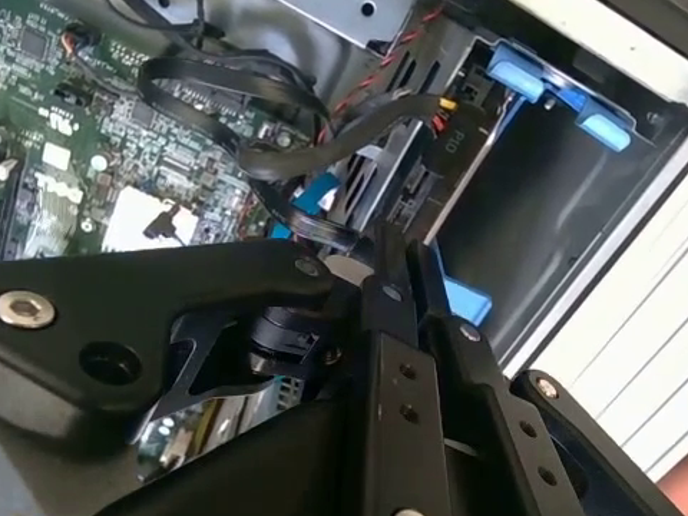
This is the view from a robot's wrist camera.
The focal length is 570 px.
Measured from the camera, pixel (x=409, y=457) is 3.0 in away.
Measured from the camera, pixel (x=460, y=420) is 4.0 in away.
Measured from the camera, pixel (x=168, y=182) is 12.9 in away.
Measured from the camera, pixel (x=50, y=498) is 2.5 in away.
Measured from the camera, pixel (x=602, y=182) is 7.7 in away.
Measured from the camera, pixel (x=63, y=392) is 2.6 in away.
